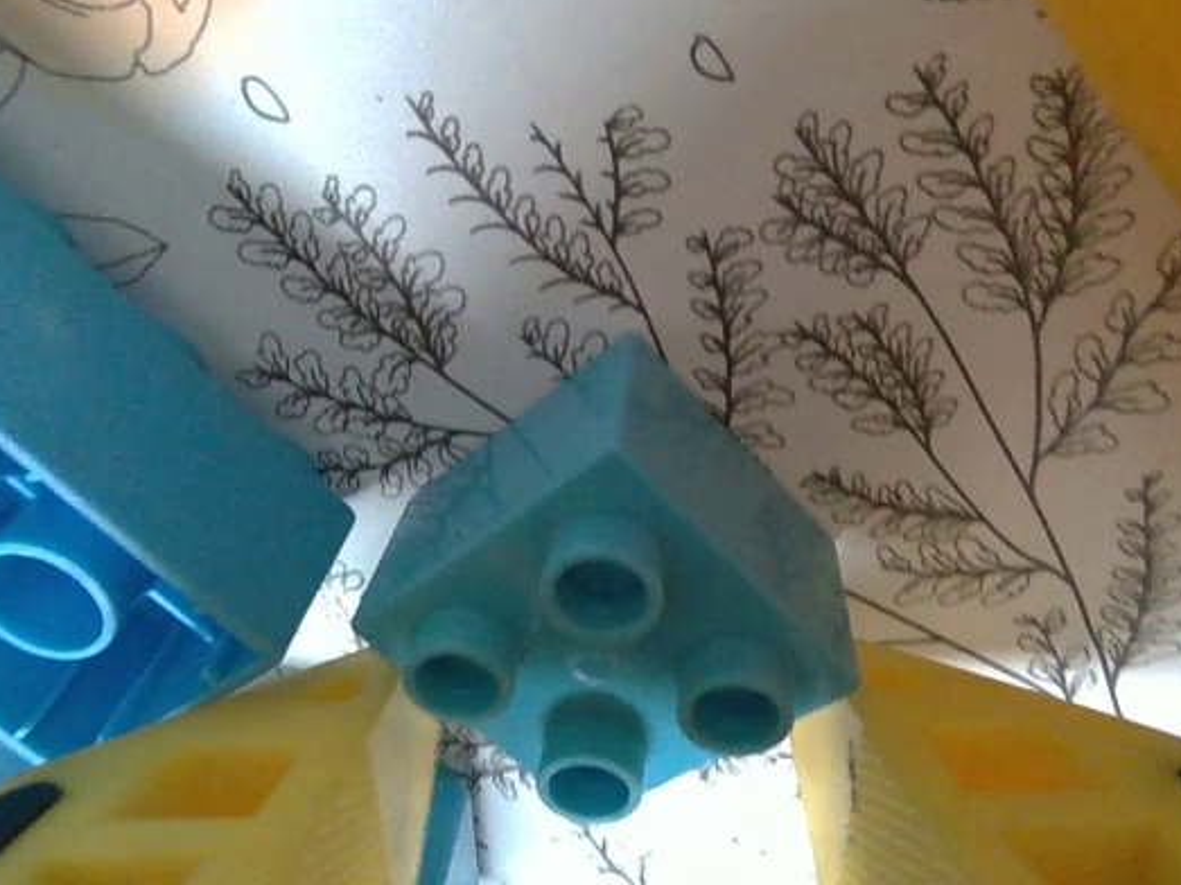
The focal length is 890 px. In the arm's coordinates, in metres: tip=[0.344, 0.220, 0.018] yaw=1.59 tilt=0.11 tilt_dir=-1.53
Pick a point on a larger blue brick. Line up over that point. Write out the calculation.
Larger blue brick: pixel (32, 502)
Where the gripper would land: (614, 678)
Gap right in the picture ≈ -0.048 m
Gap up in the picture ≈ 0.028 m
Picture right, in the arm's axes = (cos(yaw), sin(yaw)) = (cos(1.59), sin(1.59)) = (-0.019, 1.000)
Picture up, in the arm's axes = (-sin(yaw), cos(yaw)) = (-1.000, -0.019)
Move = gap right × picture right + gap up × picture up = -0.048 × (-0.019, 1.000) + 0.028 × (-1.000, -0.019) = (-0.027, -0.049) m
Target = tip + move = (0.344, 0.220) + (-0.027, -0.049) = (0.317, 0.171) m
Distance to move = √((-0.027)² + (-0.049)²) = 0.056 m
Already lined up (within 0.02 m)? 0.056 ≥ 0.02, so no
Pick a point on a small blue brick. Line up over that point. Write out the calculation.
Small blue brick: pixel (608, 626)
Where the gripper would land: (614, 678)
Gap right in the picture ≈ 0.001 m
Gap up in the picture ≈ 0.023 m
Picture right, in the arm's axes = (cos(yaw), sin(yaw)) = (cos(1.59), sin(1.59)) = (-0.019, 1.000)
Picture up, in the arm's axes = (-sin(yaw), cos(yaw)) = (-1.000, -0.019)
Move = gap right × picture right + gap up × picture up = 0.001 × (-0.019, 1.000) + 0.023 × (-1.000, -0.019) = (-0.023, 0.001) m
Target = tip + move = (0.344, 0.220) + (-0.023, 0.001) = (0.321, 0.221) m
Distance to move = √((-0.023)² + 0.001²) = 0.023 m
Already lined up (within 0.02 m)? 0.023 ≥ 0.02, so no
